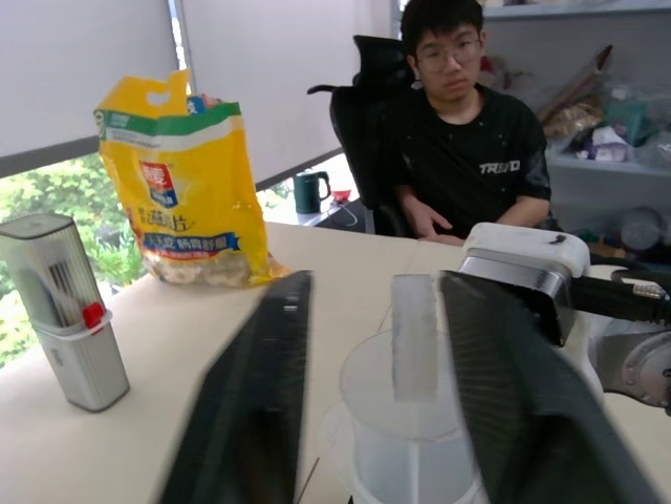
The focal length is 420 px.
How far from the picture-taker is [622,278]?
0.661 ft

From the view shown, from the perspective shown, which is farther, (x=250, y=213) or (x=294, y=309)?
(x=250, y=213)

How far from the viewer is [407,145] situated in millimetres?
1056

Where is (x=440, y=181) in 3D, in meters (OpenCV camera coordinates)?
(0.274, -0.188, 1.044)

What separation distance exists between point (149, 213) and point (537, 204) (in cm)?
87.5

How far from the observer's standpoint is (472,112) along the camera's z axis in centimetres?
100.4

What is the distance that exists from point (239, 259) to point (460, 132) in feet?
2.267

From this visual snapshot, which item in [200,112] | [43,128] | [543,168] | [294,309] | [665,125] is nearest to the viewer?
[294,309]

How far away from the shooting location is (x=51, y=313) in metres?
0.369

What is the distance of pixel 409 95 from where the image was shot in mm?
1060

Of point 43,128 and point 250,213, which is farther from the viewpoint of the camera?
point 43,128

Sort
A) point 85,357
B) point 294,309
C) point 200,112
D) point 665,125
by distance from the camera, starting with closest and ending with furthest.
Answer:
point 294,309 < point 85,357 < point 200,112 < point 665,125

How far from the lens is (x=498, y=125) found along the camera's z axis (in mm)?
1003

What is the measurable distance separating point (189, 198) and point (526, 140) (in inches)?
33.17

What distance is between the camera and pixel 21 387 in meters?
0.437

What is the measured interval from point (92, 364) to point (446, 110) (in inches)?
36.09

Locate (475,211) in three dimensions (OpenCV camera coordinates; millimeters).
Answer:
(360, -110, 1039)

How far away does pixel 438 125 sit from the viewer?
1.019 meters

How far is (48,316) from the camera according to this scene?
0.370 meters

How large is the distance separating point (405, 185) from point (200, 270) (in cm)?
67.3

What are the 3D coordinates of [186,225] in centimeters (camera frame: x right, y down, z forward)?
(-18.9, -3.9, 53.6)

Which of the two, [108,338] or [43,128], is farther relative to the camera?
[43,128]

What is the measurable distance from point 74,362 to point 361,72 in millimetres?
953
